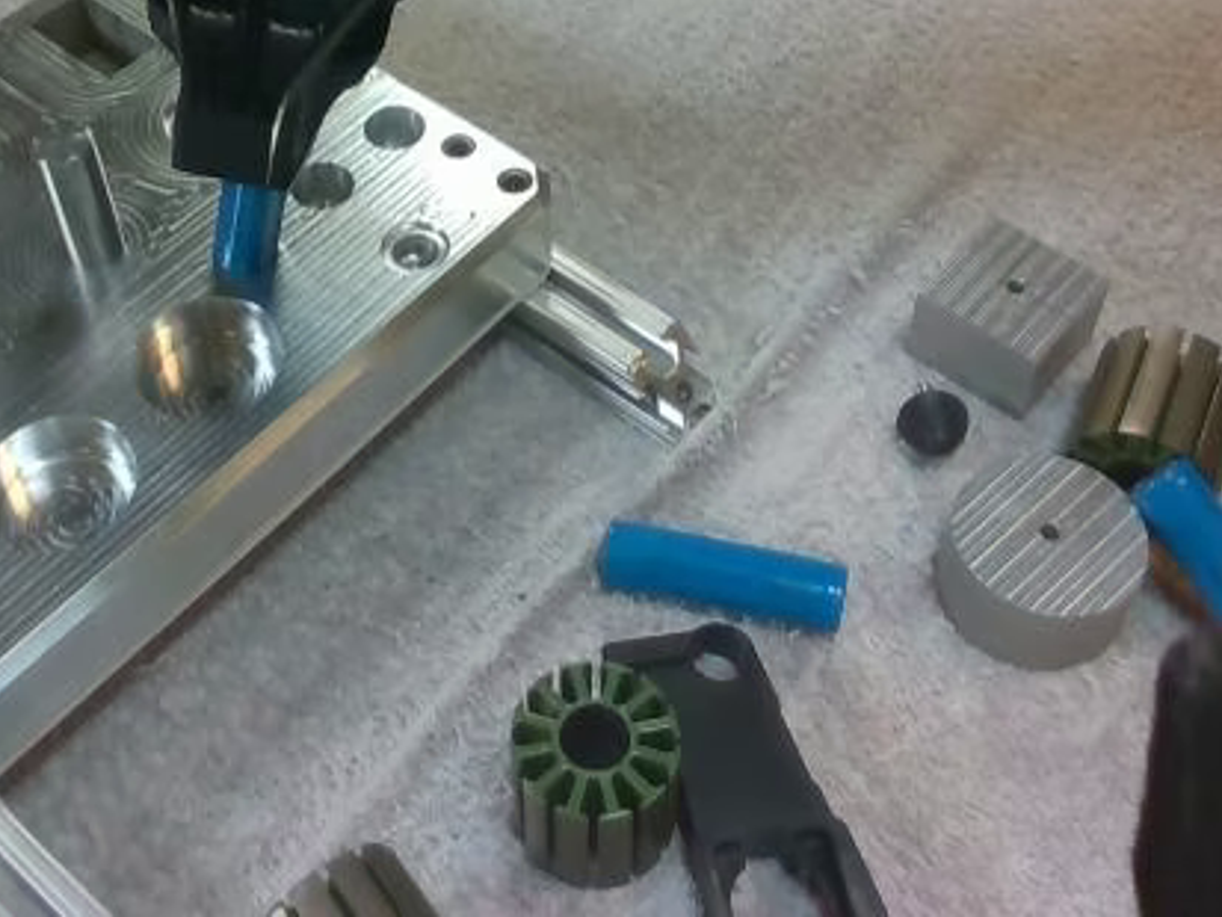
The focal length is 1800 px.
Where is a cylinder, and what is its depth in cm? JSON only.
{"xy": [785, 590], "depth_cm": 46.1}
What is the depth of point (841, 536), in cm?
48.7
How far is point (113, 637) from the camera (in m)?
0.441
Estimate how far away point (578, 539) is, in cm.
49.0
